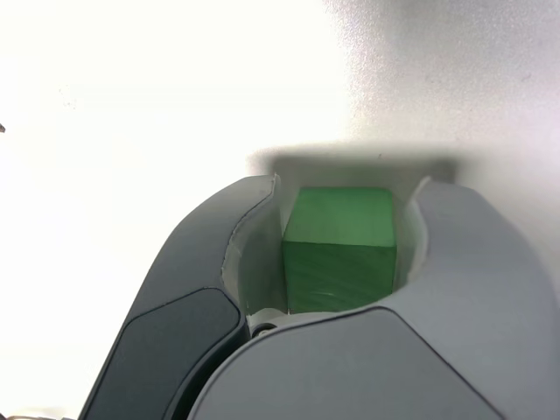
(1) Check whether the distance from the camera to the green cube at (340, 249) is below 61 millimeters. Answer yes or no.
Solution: no
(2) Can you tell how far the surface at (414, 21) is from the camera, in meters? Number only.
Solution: 0.111
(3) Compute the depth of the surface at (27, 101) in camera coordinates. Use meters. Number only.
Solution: 0.161
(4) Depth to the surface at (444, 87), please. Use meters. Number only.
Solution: 0.119
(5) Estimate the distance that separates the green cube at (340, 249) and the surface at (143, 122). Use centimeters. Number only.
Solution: 10.5
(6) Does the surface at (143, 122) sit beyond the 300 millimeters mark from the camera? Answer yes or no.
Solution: no
